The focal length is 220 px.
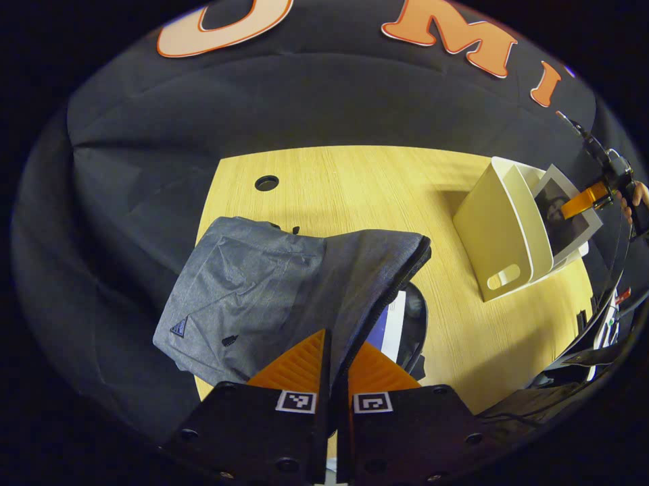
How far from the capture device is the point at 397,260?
111 mm

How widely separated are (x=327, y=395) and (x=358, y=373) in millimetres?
23

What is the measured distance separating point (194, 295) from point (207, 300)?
0.090 feet

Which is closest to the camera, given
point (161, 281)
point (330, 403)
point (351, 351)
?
point (330, 403)

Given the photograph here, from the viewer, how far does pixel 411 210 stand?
44.1 cm

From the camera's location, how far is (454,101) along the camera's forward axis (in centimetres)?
38.1

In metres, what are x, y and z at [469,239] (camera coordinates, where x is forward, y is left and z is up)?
(0.380, -0.303, 0.011)

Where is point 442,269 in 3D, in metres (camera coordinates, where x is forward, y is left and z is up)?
(0.368, -0.226, -0.057)

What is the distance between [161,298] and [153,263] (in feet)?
0.524

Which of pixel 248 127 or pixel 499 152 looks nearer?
pixel 248 127

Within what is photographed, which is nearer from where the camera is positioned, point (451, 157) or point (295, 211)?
point (295, 211)

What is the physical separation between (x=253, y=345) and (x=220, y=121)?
1.748 feet

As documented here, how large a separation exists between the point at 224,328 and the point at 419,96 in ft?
2.242

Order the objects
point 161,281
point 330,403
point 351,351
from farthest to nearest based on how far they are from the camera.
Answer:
point 161,281
point 351,351
point 330,403

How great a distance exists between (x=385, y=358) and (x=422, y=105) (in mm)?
614

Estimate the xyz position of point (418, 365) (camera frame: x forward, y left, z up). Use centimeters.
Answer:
(24.7, -13.6, -20.4)

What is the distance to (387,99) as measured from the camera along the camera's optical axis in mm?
398

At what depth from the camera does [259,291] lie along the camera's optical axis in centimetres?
30.3

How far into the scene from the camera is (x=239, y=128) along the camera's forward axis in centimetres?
43.4

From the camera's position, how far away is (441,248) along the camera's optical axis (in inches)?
15.47

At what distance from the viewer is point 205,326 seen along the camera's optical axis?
0.876ft

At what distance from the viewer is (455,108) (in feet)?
1.333

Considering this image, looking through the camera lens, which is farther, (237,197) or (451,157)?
(451,157)
